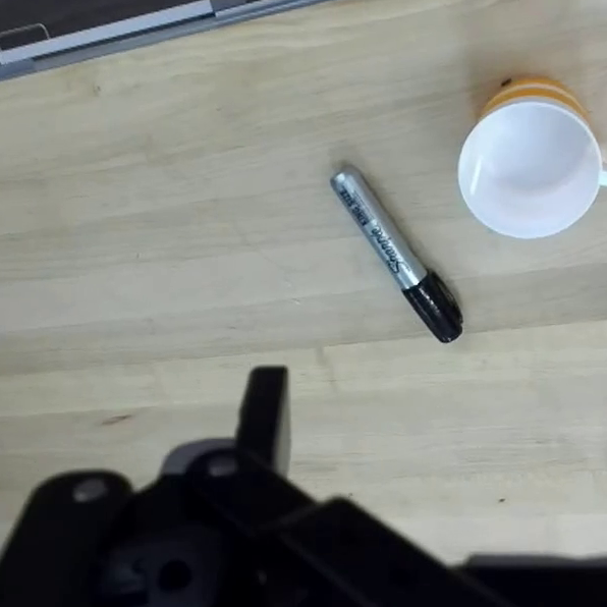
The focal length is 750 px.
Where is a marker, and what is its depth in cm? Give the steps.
Location: (397, 253)
Endpoints: (336, 172), (459, 335)
Apparent span = sqrt((459 - 336)^2 + (335 - 172)^2) = 204 px
Physical span: about 13.9 cm
Distance from the camera = focal length * physical span / apparent span = 750 * 13.9 / 204 = 51.1 cm
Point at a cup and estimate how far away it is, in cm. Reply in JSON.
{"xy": [530, 169], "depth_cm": 39.3}
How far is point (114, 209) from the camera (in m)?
0.552
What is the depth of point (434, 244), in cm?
50.8
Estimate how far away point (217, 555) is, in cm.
11.4
